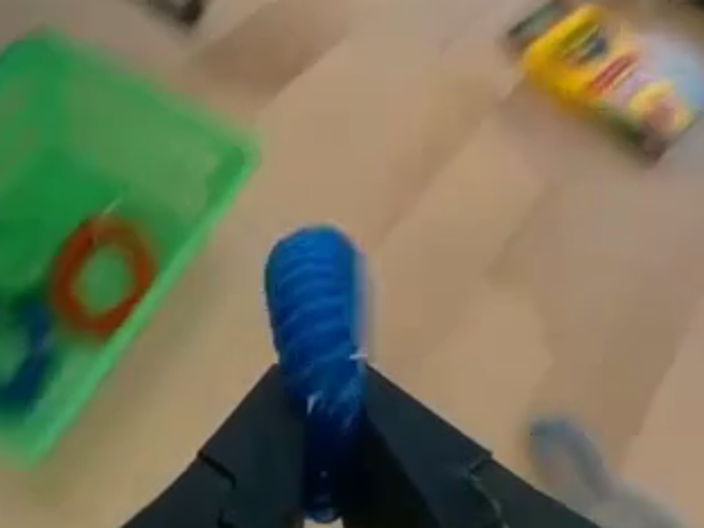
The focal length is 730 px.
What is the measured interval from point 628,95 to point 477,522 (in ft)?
1.43

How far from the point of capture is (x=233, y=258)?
33.0cm

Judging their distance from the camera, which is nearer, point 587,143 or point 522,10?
point 587,143

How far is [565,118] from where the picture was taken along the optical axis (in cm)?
44.3

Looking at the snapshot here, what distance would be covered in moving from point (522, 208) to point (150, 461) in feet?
0.76

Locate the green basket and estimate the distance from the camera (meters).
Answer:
[177, 138], 0.299 meters

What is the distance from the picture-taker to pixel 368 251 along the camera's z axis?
0.35 meters

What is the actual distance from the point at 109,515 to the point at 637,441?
231 millimetres

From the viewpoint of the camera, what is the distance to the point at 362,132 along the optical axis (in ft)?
1.29

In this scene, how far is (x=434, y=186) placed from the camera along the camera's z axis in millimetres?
388

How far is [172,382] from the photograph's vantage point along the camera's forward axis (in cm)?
29.2

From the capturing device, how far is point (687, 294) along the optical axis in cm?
39.9

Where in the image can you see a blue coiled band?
(314, 319)

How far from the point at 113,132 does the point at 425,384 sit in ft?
0.57

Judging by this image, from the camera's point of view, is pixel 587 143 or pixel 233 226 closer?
pixel 233 226

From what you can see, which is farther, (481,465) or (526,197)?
(526,197)

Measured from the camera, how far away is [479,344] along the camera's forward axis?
34.6cm

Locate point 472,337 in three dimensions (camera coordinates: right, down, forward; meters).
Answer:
(0.054, 0.034, 0.346)

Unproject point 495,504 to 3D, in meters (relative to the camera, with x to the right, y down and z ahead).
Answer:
(0.012, 0.021, 0.067)
